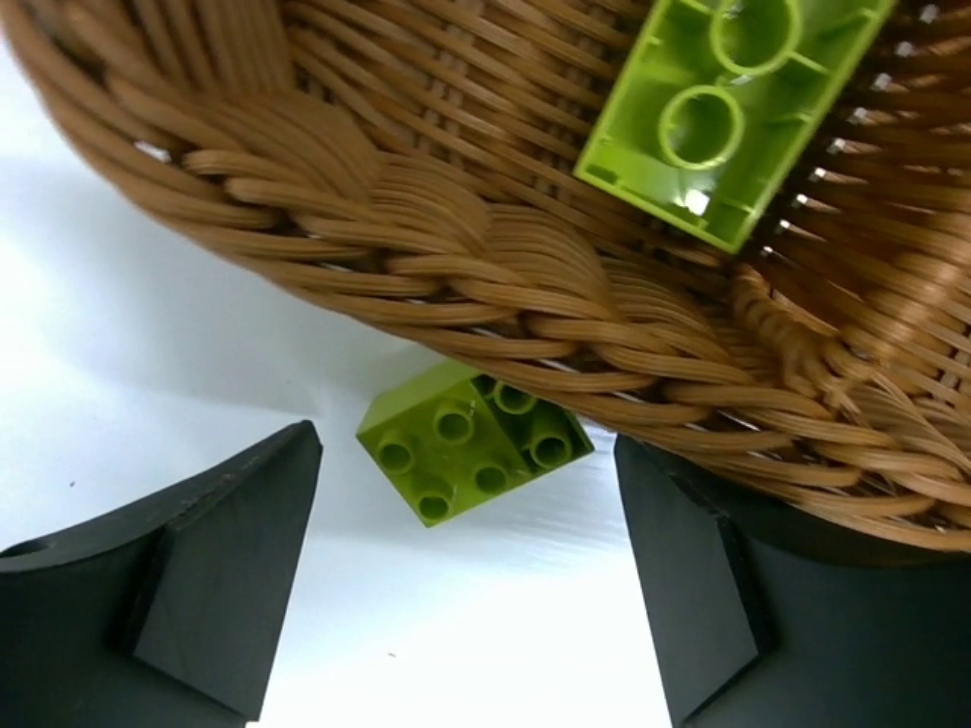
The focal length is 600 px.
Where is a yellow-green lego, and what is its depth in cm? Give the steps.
Position in the image: (452, 436)
Opposite edges: (437, 367), (500, 493)
Size in the image = √((500 - 437)² + (493 - 367)²) = 141 px
True size ≈ 3.4 cm
Depth = focal length × true size / size in the image = 600 × 3.4 / 141 = 14.5 cm
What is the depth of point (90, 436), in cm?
16.6
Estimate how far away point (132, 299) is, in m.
0.149
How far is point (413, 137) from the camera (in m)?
0.127
